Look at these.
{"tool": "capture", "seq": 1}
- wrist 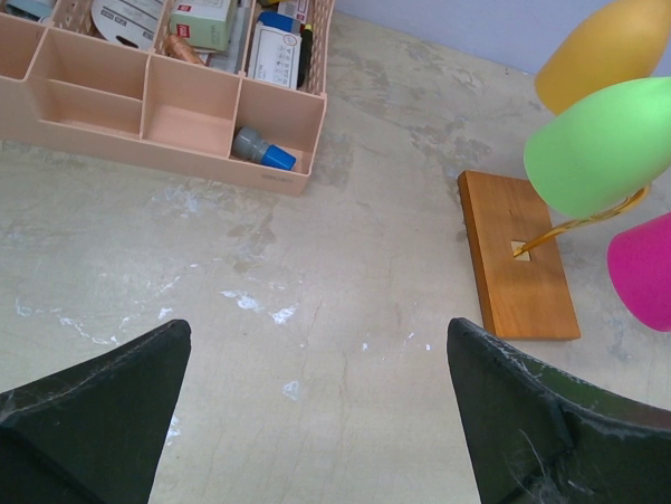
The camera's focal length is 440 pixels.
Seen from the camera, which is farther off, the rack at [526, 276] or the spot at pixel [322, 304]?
The rack at [526, 276]
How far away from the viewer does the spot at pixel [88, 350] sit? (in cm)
35.7 cm
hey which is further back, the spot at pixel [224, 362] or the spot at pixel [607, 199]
The spot at pixel [224, 362]
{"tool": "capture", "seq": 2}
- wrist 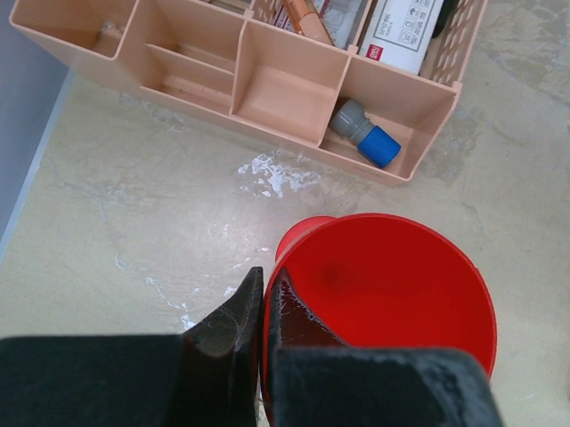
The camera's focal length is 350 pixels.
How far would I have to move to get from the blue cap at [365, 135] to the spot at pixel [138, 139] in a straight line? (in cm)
21.6 cm
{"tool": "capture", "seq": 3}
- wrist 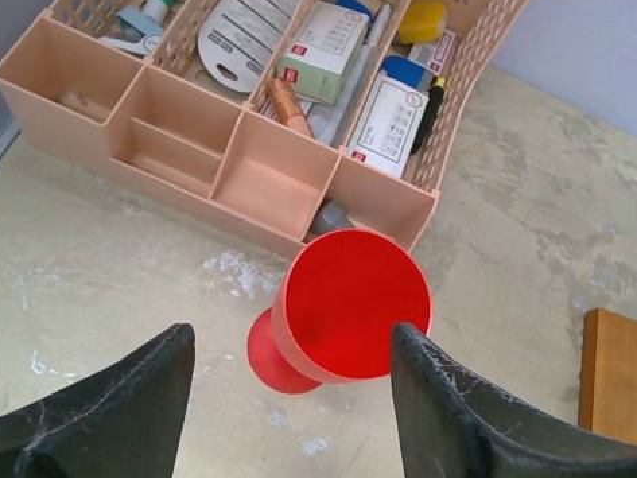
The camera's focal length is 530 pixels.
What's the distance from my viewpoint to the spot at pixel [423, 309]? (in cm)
28.3 cm
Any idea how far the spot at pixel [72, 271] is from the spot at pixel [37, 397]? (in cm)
9.6 cm
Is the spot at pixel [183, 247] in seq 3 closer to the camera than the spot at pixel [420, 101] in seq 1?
Yes
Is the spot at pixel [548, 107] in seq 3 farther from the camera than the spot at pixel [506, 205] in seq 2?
Yes
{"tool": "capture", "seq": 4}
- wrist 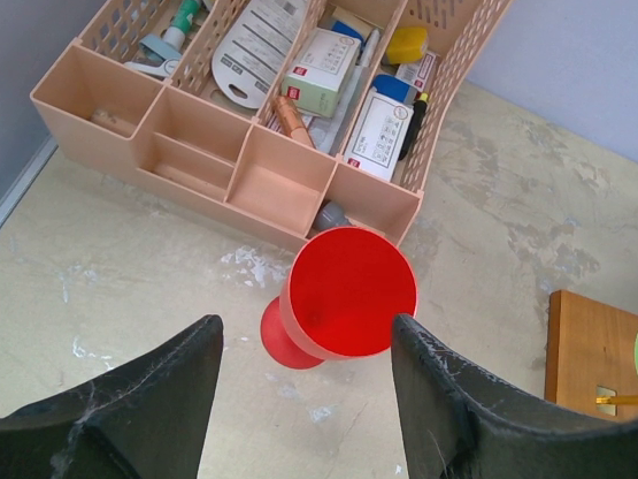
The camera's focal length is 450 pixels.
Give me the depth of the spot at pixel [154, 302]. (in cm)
40.4 cm
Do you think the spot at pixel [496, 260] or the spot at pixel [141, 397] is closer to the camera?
The spot at pixel [141, 397]
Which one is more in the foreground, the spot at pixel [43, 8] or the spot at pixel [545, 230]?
The spot at pixel [43, 8]
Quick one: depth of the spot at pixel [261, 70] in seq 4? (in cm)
49.5 cm
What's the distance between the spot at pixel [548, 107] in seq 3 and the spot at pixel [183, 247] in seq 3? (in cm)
43.8 cm
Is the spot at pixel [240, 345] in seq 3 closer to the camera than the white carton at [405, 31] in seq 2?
No
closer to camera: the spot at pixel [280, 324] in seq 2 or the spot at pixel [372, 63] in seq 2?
The spot at pixel [280, 324] in seq 2
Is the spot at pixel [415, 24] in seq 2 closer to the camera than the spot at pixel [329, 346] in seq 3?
Yes
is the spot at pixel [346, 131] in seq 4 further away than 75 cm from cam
No
